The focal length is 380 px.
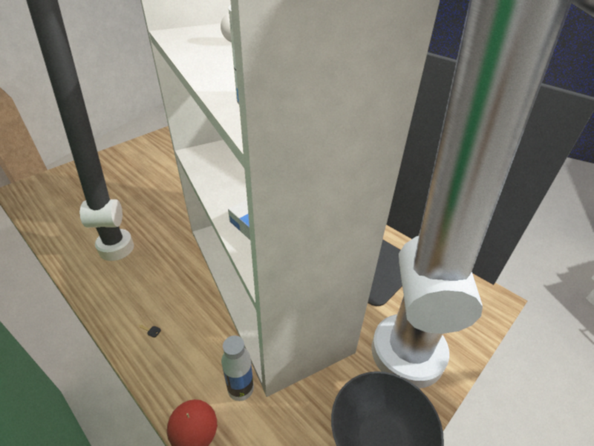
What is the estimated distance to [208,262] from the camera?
0.810 meters

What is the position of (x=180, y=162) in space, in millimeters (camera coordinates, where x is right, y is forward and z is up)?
(-218, 714, 114)

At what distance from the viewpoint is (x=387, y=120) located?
1.198 ft

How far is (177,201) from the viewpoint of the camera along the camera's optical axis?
988mm

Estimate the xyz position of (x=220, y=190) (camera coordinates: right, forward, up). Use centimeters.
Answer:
(-12.9, 64.6, 5.5)

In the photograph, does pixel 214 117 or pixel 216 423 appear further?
pixel 216 423

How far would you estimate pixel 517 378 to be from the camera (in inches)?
63.76

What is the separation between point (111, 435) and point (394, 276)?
128.8 cm

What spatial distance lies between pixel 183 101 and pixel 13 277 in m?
1.866

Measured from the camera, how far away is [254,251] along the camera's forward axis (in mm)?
398

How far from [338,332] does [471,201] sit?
298 millimetres

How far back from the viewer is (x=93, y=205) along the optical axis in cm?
74.9

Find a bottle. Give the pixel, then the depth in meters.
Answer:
[237,369], 0.546 meters

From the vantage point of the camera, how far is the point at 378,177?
0.410 m

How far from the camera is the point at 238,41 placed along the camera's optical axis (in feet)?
0.855

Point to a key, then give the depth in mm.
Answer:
(151, 331), 698 mm

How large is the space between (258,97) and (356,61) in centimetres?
8.8

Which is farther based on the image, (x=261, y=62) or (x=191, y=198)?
(x=191, y=198)

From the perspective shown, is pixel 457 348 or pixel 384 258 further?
pixel 384 258
